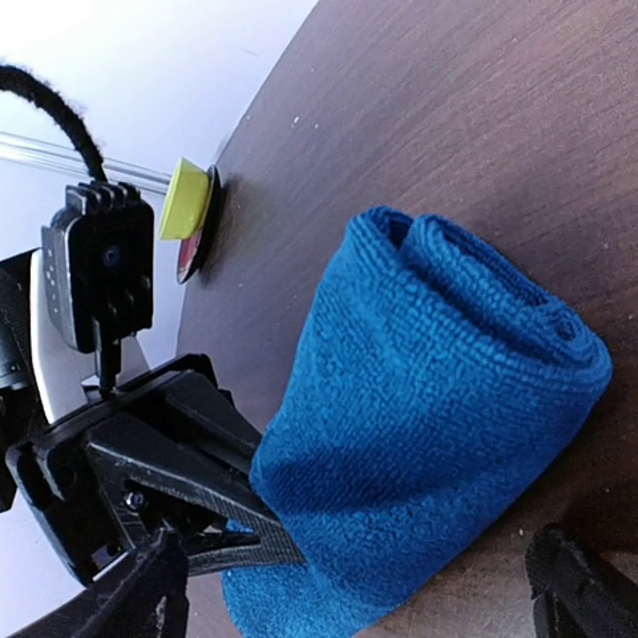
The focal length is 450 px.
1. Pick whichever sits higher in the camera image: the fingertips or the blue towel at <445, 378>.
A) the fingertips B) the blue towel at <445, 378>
B
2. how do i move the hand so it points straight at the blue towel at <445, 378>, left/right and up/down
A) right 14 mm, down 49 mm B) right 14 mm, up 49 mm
B
